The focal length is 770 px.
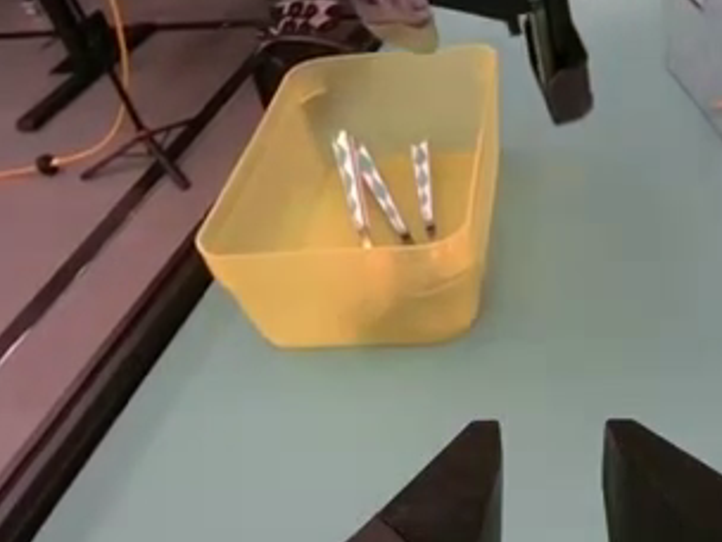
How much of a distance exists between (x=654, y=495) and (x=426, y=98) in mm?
418

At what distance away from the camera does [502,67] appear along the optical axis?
0.56 metres

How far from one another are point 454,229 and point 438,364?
96 millimetres

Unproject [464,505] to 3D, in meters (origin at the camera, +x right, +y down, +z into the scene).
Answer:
(0.010, 0.023, 0.075)

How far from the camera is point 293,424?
0.35 meters

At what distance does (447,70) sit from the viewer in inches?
18.03

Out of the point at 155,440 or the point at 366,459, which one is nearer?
the point at 366,459

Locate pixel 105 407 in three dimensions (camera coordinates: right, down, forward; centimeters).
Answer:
(-12.0, 6.6, 38.6)

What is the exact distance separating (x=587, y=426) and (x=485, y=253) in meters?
0.11

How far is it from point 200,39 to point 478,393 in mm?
3046

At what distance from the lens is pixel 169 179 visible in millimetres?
2383

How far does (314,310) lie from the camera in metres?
0.36

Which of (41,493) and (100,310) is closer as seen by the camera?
(41,493)

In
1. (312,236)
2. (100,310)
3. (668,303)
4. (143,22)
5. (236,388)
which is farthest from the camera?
(143,22)

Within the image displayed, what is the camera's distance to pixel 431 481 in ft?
0.27

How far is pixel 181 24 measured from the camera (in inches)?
130.35

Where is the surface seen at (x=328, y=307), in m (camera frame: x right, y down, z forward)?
(-0.014, 0.017, 0.364)

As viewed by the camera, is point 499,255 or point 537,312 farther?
point 499,255

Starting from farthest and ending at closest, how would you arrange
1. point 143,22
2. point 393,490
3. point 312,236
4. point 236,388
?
point 143,22 > point 312,236 > point 236,388 > point 393,490

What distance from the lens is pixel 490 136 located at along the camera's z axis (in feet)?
1.32

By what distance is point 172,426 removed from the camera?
1.222 ft

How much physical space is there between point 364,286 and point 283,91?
0.16 metres

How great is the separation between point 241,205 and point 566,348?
17.7 cm
